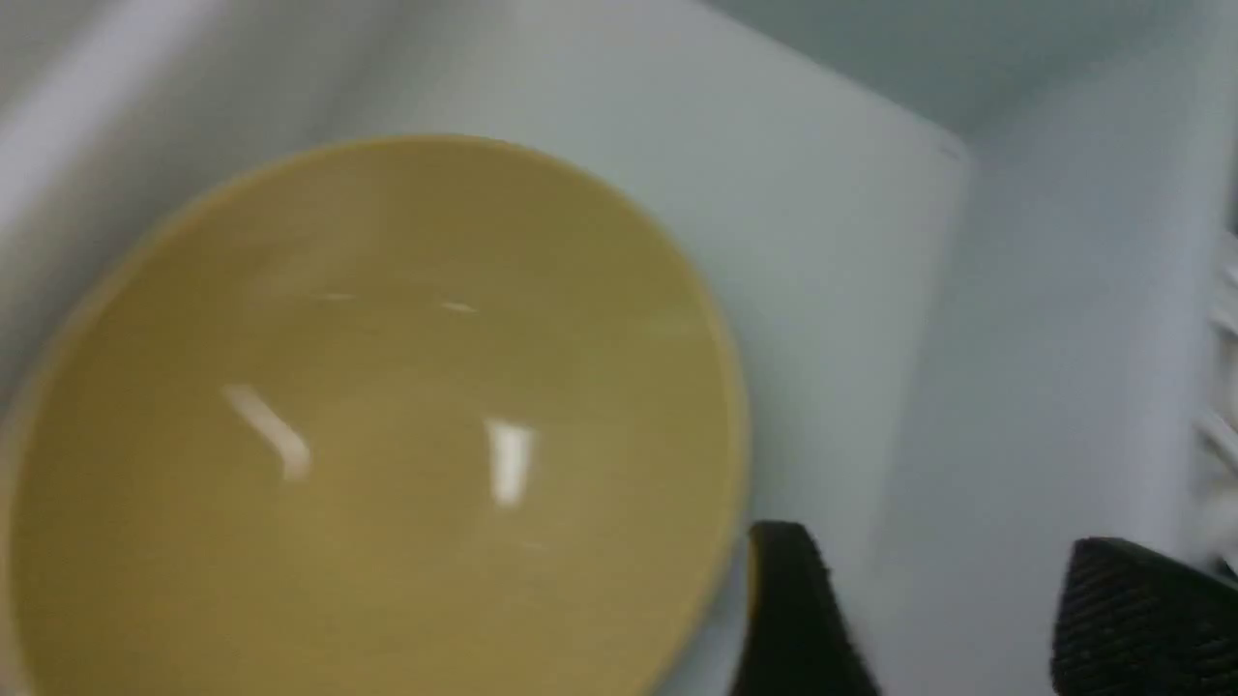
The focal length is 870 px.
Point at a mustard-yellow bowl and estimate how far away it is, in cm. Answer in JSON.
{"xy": [375, 448], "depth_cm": 33.9}
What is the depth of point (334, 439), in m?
0.33
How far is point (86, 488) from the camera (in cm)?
26.1
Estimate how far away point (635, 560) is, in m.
0.31
